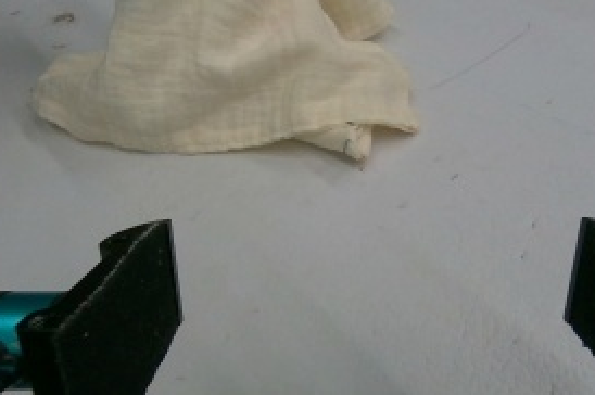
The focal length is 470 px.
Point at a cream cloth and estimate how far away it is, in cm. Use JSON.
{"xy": [237, 66], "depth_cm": 23.0}
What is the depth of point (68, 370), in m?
0.063
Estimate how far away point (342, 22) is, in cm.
30.7
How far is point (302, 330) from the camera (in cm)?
17.0
